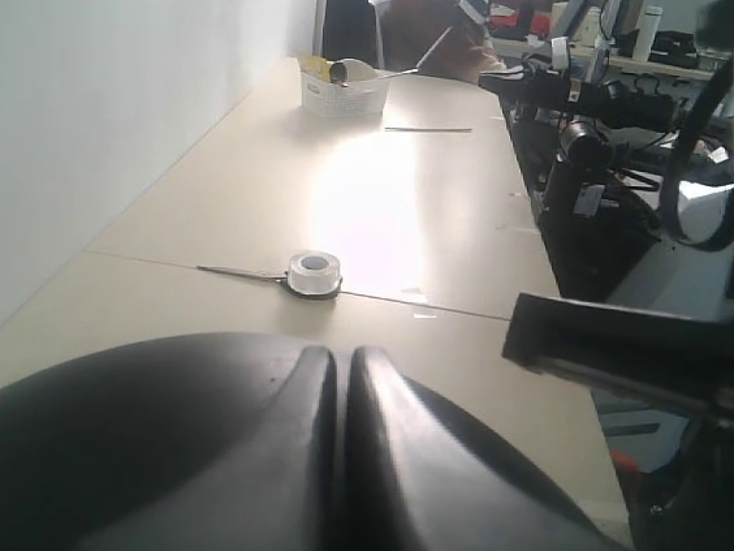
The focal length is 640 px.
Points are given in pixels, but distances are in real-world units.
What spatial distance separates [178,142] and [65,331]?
0.479 metres

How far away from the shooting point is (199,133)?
1189mm

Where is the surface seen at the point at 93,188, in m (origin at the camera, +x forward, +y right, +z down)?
(0.839, -0.363, -0.116)

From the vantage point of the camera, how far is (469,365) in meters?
0.744

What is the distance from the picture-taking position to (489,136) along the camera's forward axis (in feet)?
4.743

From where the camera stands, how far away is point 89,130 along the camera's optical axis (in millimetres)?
790

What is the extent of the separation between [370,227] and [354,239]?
0.050m

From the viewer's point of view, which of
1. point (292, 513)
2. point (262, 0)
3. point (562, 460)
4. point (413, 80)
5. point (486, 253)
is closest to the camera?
point (292, 513)

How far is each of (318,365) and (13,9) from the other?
648 mm

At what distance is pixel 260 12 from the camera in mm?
1394

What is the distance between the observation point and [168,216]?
3.171 ft

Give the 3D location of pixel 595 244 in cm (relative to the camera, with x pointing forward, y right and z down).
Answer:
(120.2, 42.2, -5.9)

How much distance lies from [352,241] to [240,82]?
592 millimetres

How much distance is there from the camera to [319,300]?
82.3 centimetres

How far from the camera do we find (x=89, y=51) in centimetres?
74.7

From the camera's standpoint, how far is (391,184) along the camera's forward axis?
116.5 centimetres

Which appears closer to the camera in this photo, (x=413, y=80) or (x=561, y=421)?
(x=561, y=421)

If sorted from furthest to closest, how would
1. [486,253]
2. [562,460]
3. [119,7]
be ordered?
[486,253]
[119,7]
[562,460]

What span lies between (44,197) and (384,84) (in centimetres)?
91.2

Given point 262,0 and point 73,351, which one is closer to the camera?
point 73,351

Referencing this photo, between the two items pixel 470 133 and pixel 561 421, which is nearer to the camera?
pixel 561 421

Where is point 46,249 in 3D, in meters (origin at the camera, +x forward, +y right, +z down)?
(0.764, -0.385, -0.031)

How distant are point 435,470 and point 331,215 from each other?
0.967m
